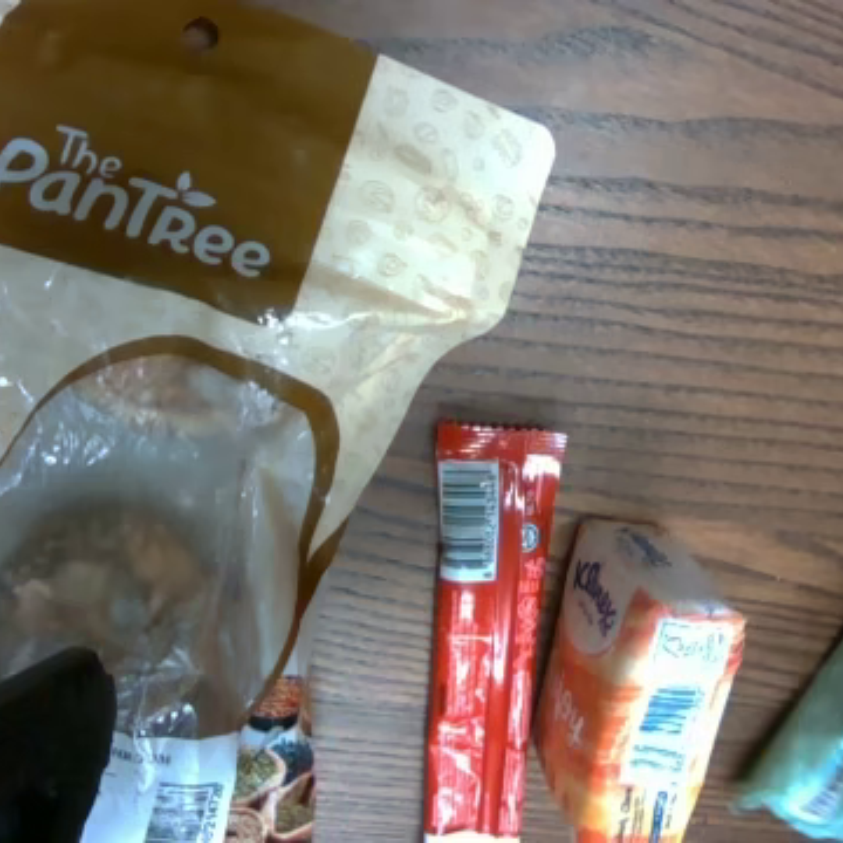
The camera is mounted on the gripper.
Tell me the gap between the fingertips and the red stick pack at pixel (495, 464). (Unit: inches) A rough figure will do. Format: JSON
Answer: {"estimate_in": 4}
